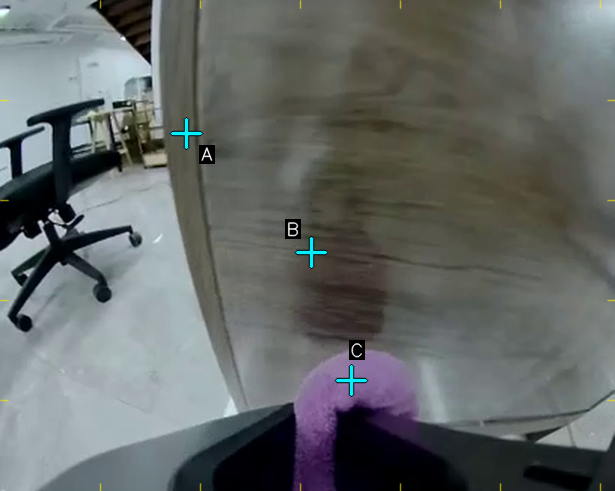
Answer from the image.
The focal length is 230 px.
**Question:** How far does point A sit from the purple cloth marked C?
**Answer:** about 13.6 cm

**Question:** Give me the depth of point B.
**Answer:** about 12.7 cm

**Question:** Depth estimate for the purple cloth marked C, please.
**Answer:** about 8.2 cm

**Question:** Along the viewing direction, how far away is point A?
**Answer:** about 10.1 cm

